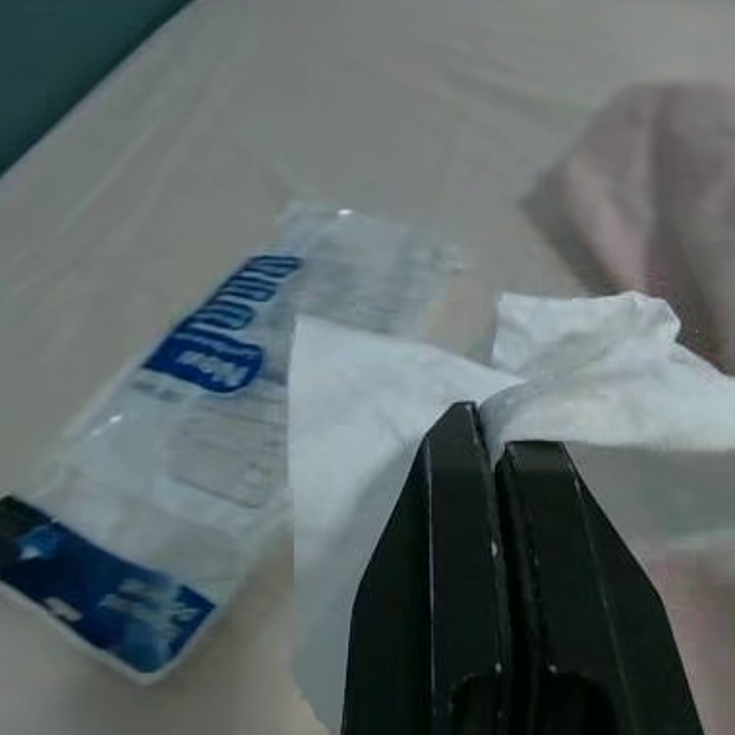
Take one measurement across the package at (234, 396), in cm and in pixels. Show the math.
Actual span ~ 33.1 cm
Endpoints: (58, 622), (374, 219)
Apparent span = sqrt((374 - 58)**2 + (622 - 219)**2) = 512 px
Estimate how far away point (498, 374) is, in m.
0.121
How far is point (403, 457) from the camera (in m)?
0.119
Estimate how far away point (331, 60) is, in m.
0.796
